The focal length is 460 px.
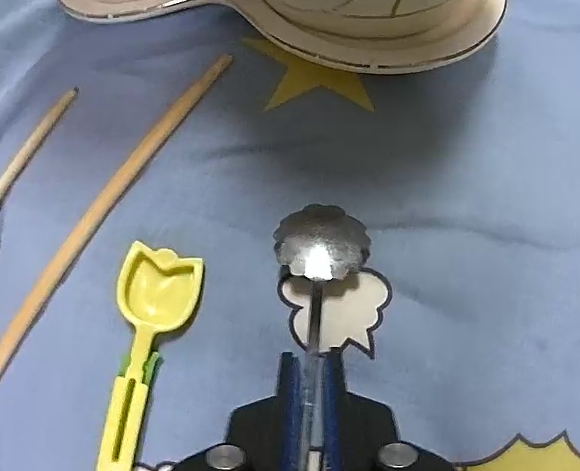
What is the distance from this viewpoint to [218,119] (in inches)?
5.99

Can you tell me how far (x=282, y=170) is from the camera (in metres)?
0.14

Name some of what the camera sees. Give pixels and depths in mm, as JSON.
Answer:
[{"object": "outer chopstick", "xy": [23, 157], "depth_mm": 154}]

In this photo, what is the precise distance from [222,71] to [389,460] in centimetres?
13.6

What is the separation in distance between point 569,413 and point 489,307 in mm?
43

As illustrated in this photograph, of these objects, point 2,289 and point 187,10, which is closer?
point 2,289

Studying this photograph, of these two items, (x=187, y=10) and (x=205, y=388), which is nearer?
(x=205, y=388)

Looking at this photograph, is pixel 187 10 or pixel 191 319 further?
pixel 187 10

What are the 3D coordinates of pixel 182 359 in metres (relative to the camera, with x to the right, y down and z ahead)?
(-0.031, 0.036, 0.128)

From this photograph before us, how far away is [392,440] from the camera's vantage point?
8.5 centimetres

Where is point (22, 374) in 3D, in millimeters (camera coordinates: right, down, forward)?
(-90, 45, 130)

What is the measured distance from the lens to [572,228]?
13.0cm

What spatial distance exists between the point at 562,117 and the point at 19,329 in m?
0.20

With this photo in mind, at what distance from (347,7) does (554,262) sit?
99 mm

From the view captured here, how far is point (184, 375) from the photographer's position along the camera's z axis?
0.415 ft

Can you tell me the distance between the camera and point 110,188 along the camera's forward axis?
14.5 centimetres

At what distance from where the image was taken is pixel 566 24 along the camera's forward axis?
6.07 inches

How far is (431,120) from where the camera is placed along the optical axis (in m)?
0.15
